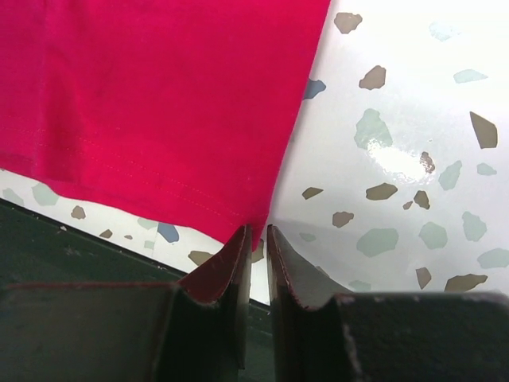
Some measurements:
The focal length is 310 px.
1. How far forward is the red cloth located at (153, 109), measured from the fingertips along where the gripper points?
4.2 centimeters.
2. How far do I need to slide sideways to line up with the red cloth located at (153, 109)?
4.9 centimeters left.
